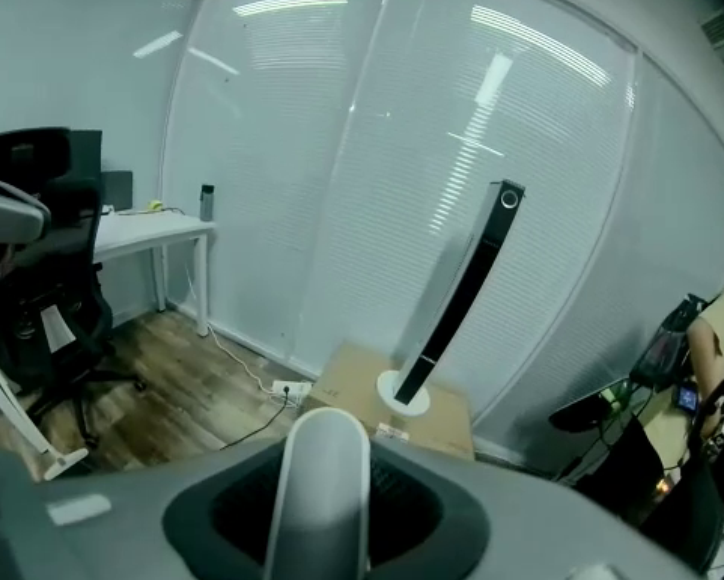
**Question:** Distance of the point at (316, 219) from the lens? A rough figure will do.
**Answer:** 102 centimeters, roughly.

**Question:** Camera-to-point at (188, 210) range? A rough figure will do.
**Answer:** 114 centimeters.

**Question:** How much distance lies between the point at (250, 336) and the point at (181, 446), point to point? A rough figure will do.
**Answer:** Close to 78 centimeters.

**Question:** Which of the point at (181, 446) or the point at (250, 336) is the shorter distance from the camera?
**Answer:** The point at (181, 446) is closer to the camera.

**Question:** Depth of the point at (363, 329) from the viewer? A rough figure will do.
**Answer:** About 114 centimeters.

